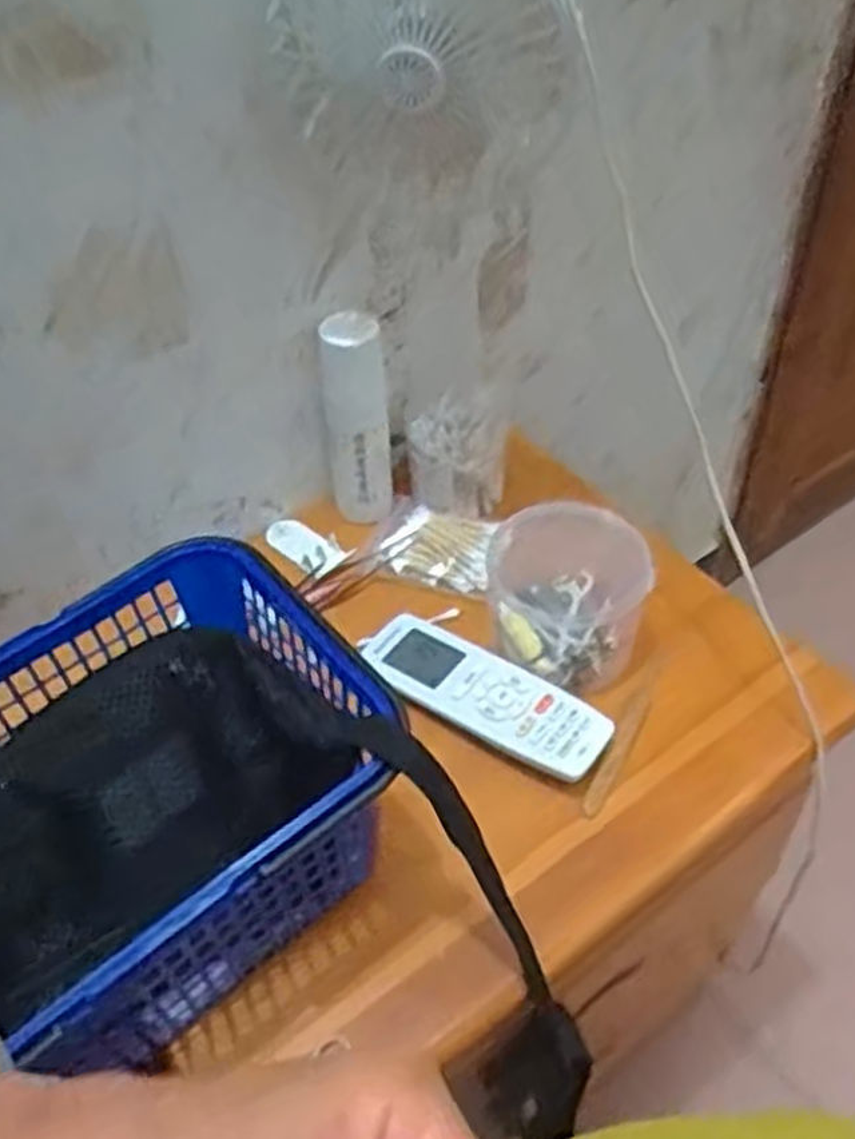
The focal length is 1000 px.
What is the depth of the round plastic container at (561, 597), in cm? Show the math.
Edge pixels: (578, 501), (578, 694)
True span ≈ 11.9 cm
Span in the image = 694 − 501 = 193 px
Depth = focal length × true span / span in the image = 1000 × 11.9 / 193 = 61.7 cm
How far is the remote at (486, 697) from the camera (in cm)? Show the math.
Edge pixels: (360, 640), (597, 762)
True span ≈ 15.9 cm
Span in the image = √((597 − 360)² + (762 − 640)²) = 267 px
Depth = focal length × true span / span in the image = 1000 × 15.9 / 267 = 59.6 cm
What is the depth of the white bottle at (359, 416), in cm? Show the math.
Edge pixels: (348, 309), (363, 525)
True span ≈ 14.6 cm
Span in the image = √((363 − 348)² + (525 − 309)²) = 217 px
Depth = focal length × true span / span in the image = 1000 × 14.6 / 217 = 67.3 cm
